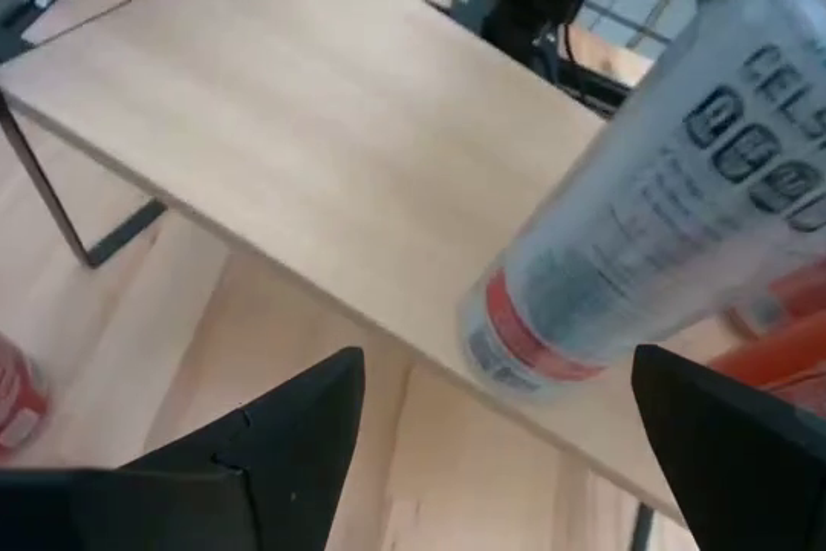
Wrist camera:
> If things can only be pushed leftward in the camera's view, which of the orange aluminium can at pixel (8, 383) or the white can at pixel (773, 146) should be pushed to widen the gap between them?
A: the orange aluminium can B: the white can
A: the orange aluminium can
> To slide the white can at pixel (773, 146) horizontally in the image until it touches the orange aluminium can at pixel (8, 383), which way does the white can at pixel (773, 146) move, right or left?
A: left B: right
A: left
